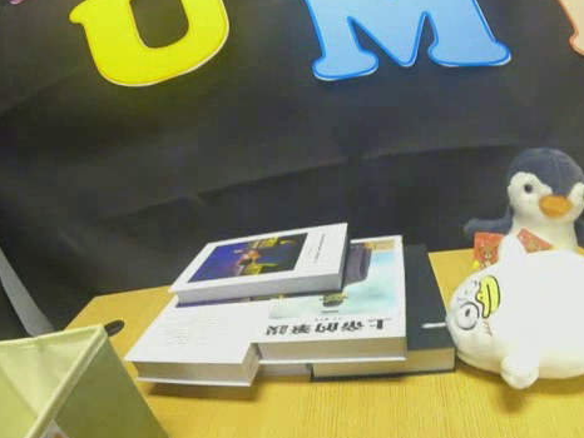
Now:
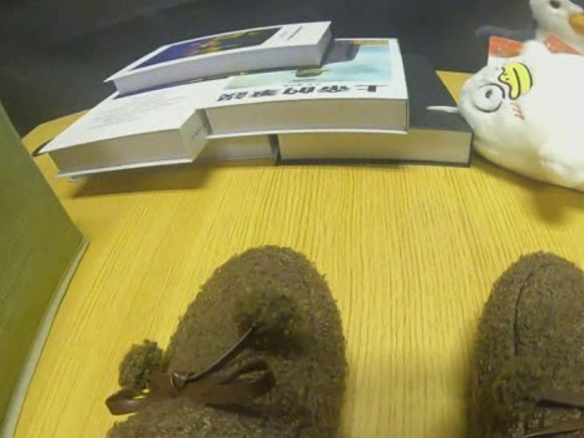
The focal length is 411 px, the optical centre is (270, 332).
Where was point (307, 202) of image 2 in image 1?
[336, 416]
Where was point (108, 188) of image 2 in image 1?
[182, 393]
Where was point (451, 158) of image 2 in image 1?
[441, 367]
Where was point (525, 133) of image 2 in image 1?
[492, 348]
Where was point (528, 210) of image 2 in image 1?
[495, 404]
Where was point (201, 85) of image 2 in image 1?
[249, 307]
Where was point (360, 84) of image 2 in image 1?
[371, 318]
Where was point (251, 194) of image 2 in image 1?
[293, 410]
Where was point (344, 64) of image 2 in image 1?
[359, 286]
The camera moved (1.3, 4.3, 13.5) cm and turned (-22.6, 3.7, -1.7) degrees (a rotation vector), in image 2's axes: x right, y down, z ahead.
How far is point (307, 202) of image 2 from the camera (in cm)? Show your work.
Same point in image 1: (336, 416)
Lens distortion: too large to triangulate
Depth ≈ 28.6 cm
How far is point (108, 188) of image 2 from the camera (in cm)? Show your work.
Same point in image 1: (182, 393)
Lens distortion: too large to triangulate
Depth ≈ 36.4 cm
